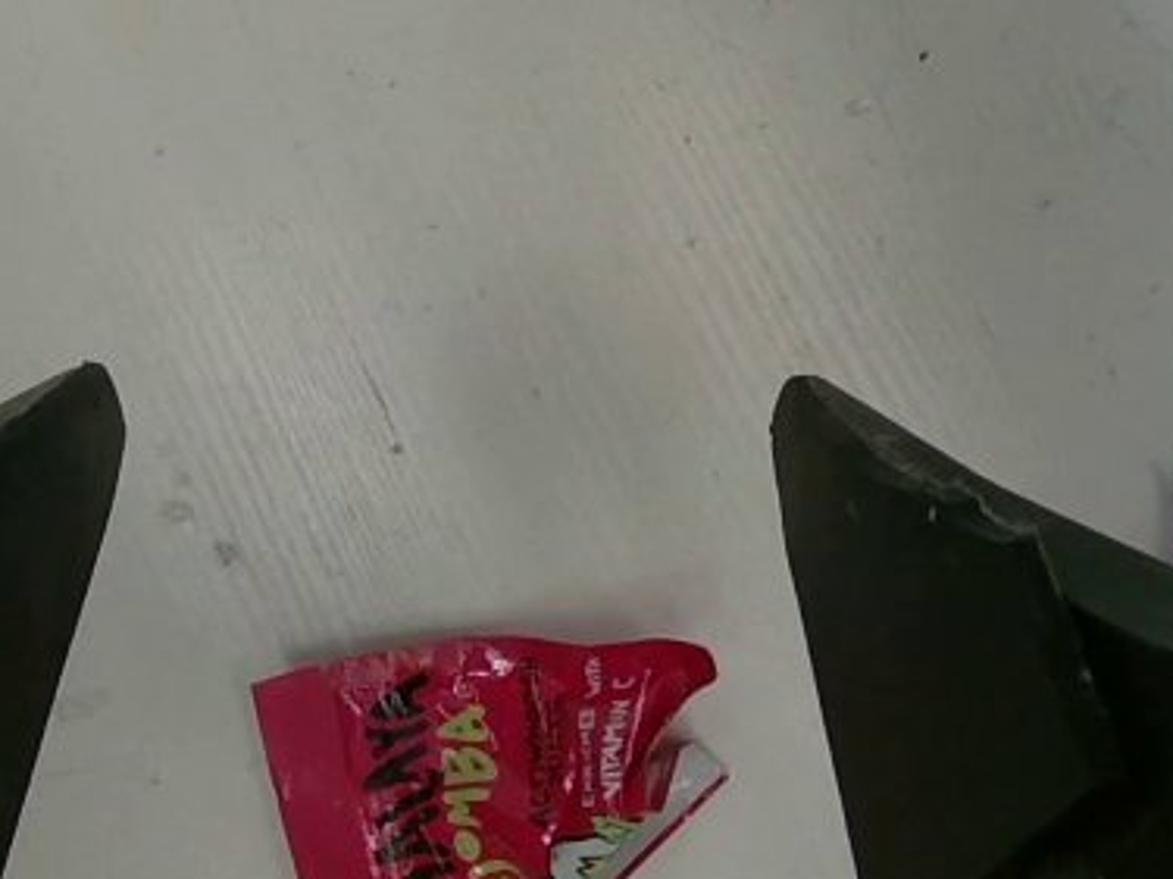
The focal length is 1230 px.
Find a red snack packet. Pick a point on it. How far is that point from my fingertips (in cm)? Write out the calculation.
Where the fingertips would meet: pixel (443, 405), depth ~ 14.9 cm
Red snack packet: pixel (477, 783), depth ~ 27.1 cm
Forward = object depth - fingertip depth = 27.1 - 14.9 = 12.2 cm
Right of the fingertips ~ 0.2 cm
Down from the fingertips ~ 9.8 cm
Total distance = sqrt(forward**2 + right**2 + down**2) = sqrt(12.2**2 + 0.2**2 + 9.8**2) = 15.6 cm
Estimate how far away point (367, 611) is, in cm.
28.7
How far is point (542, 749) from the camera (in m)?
0.266
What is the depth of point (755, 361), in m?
0.280
